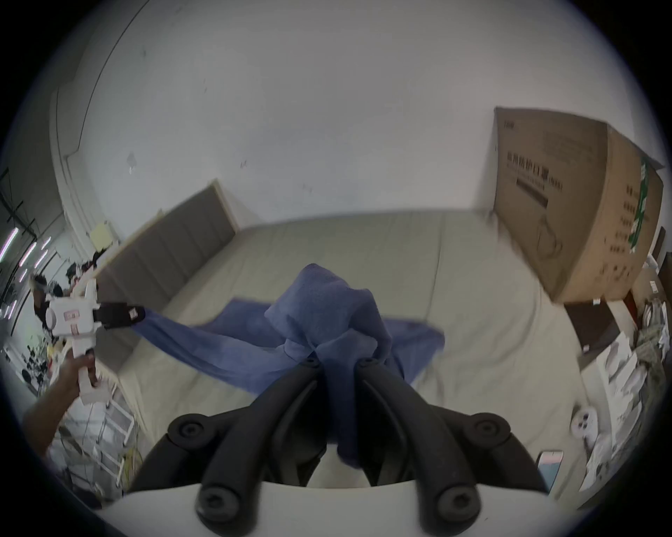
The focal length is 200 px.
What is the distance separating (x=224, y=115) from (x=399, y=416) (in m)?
1.26

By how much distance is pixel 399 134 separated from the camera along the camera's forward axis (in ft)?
2.22

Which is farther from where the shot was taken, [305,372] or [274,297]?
[274,297]

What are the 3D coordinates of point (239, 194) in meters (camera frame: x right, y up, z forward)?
(-0.586, 0.450, 1.060)

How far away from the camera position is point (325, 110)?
0.67 m

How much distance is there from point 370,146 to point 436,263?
0.56 metres

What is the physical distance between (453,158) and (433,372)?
823 millimetres

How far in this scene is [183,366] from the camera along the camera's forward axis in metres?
0.43

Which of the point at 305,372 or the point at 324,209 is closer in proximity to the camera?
the point at 305,372

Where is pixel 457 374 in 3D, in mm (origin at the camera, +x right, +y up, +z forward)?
(234, -203, 299)

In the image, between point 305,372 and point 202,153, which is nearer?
point 305,372

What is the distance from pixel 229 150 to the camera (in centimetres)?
87.7

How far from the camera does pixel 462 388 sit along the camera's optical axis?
275 millimetres

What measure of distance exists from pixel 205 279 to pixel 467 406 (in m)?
1.04

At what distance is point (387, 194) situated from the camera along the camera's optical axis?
867 mm

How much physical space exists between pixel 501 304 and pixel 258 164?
117.0 centimetres

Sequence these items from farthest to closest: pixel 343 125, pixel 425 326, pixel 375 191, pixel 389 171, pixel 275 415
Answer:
pixel 375 191
pixel 389 171
pixel 343 125
pixel 425 326
pixel 275 415

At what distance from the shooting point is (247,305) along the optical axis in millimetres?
578

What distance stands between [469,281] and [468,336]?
0.580ft

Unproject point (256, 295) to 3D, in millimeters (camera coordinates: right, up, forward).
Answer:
(-263, -88, 620)

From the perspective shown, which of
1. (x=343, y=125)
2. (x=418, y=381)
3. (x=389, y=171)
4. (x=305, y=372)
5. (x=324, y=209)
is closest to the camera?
(x=305, y=372)

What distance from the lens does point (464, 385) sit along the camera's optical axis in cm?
27.8

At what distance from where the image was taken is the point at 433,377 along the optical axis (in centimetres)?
31.2
